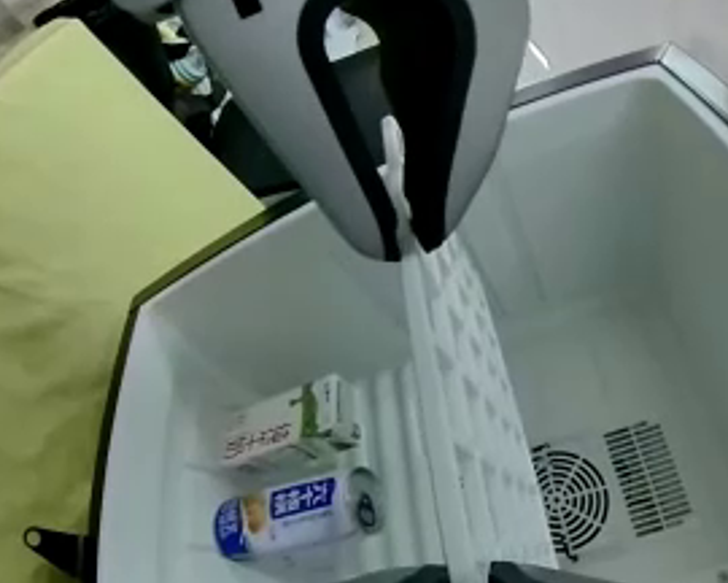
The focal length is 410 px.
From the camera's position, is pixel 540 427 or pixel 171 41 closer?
pixel 540 427

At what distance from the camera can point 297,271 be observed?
0.311 metres

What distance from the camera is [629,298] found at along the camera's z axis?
0.320 meters

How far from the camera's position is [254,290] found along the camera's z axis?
32.2 cm

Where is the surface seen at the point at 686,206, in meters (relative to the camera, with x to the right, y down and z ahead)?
(0.188, -0.060, 0.198)

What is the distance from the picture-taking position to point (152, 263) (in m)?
0.434

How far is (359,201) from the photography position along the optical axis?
0.132 meters

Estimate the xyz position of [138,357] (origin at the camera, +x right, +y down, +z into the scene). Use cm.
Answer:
(-18.1, 4.7, 31.9)

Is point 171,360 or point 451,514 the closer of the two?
point 451,514

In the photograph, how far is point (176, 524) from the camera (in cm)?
27.2

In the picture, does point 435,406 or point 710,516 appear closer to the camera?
point 435,406

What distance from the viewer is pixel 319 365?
0.385m

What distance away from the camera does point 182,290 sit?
0.328 metres

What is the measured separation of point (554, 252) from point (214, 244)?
266 millimetres

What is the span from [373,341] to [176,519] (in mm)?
219

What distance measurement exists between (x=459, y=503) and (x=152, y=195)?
0.480m

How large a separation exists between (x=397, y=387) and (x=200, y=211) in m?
0.340
